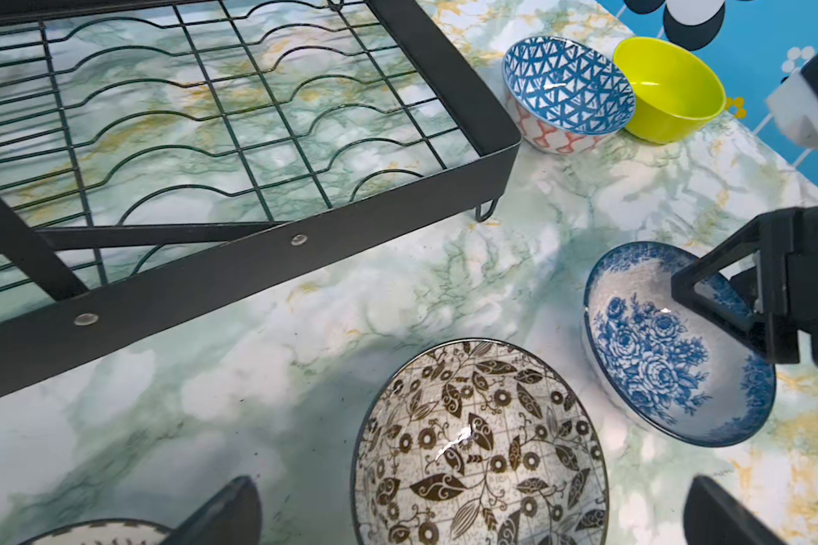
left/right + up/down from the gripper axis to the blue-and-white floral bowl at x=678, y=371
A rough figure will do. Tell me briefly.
It's 14 centimetres right and 11 centimetres down.
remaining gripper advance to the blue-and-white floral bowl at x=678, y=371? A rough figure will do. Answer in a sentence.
Projected onto the approach axis, the distance from the fingertips to the blue-and-white floral bowl at x=678, y=371 comes to 16 centimetres.
